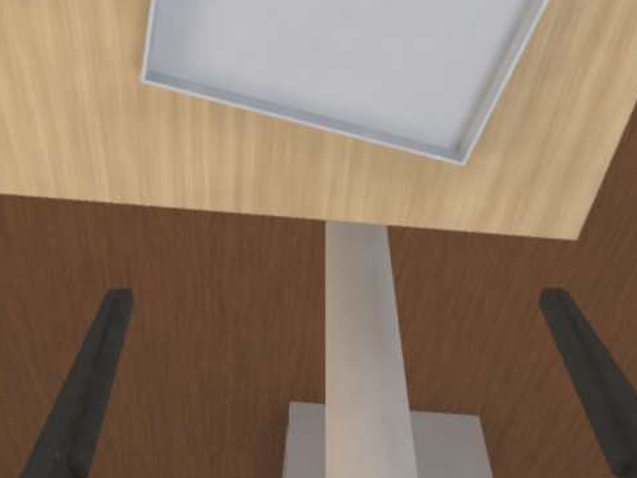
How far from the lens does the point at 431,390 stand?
77.70 inches

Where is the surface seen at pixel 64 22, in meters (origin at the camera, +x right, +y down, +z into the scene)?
(-0.134, -0.114, 0.328)

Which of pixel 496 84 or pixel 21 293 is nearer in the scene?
pixel 496 84

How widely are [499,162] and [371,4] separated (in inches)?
4.90

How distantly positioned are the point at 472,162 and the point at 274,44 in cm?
13.7

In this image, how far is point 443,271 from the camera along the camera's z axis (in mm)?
1673

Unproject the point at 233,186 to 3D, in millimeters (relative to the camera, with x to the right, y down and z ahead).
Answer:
(-53, -32, 393)

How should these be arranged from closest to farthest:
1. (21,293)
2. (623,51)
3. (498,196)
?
(623,51) → (498,196) → (21,293)

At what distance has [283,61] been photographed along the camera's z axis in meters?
0.338

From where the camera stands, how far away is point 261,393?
199.8cm

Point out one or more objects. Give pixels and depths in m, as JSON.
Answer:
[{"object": "tray", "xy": [356, 11], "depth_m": 0.321}]

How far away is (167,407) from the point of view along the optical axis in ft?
6.713

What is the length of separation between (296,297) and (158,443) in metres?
0.842

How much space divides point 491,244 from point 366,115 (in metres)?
1.323

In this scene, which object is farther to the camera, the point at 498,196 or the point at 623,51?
the point at 498,196

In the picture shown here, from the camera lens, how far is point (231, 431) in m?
2.123

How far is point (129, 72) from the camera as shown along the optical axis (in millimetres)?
346

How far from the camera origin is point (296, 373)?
1934 millimetres
